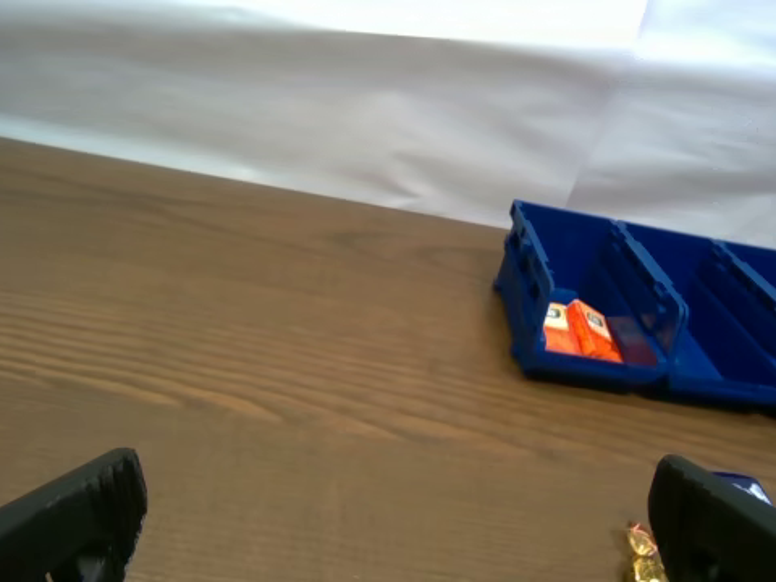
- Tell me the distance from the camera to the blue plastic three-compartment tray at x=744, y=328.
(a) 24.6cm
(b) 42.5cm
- (b) 42.5cm
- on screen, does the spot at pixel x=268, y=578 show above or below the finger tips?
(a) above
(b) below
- (b) below
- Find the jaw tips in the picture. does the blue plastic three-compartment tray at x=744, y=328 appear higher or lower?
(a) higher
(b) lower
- (a) higher
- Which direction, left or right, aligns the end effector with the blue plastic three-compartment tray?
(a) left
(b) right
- (b) right
